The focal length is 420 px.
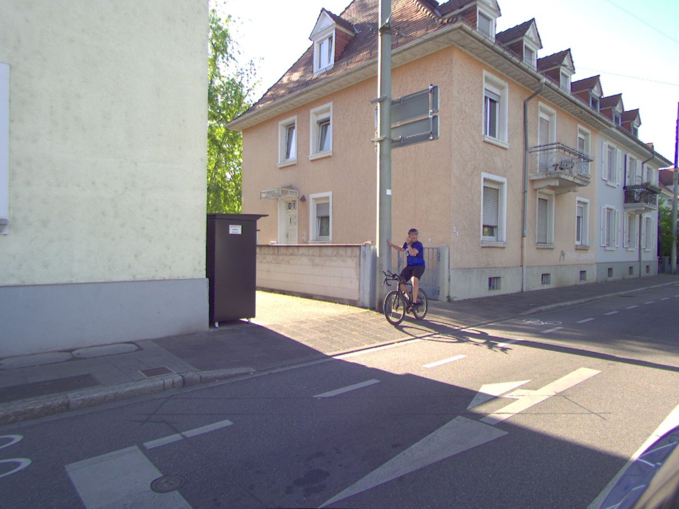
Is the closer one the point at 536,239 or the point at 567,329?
the point at 567,329

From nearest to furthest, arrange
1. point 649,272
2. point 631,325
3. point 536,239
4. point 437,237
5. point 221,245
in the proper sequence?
point 221,245, point 631,325, point 437,237, point 536,239, point 649,272

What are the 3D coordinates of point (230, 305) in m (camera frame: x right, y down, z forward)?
(-1.97, 0.88, 7.47)

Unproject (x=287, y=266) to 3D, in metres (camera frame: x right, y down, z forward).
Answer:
(-1.54, 0.35, 12.32)

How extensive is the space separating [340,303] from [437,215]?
4396mm

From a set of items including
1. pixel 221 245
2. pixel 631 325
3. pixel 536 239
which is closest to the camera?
pixel 221 245

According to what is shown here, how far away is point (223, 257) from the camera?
24.0ft

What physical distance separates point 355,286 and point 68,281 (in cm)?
628

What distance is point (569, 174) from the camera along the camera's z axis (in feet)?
51.4

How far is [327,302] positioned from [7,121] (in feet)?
23.8

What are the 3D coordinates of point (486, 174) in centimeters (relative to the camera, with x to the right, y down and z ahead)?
(461, -245, 1366)

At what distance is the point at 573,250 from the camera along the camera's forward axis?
18.9 meters

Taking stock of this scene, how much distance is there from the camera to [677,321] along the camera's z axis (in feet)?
32.6

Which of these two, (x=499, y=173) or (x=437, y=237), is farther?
(x=499, y=173)

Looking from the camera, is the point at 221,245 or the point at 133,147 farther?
the point at 221,245

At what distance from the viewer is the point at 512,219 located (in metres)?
14.9

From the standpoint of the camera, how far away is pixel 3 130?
5074mm

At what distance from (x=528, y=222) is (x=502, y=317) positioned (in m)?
6.52

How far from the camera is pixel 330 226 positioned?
629 inches

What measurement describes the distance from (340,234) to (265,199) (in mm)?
5245

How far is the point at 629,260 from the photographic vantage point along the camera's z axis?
24.7 meters

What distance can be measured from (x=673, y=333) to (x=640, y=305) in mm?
4989

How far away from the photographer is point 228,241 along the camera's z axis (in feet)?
24.3
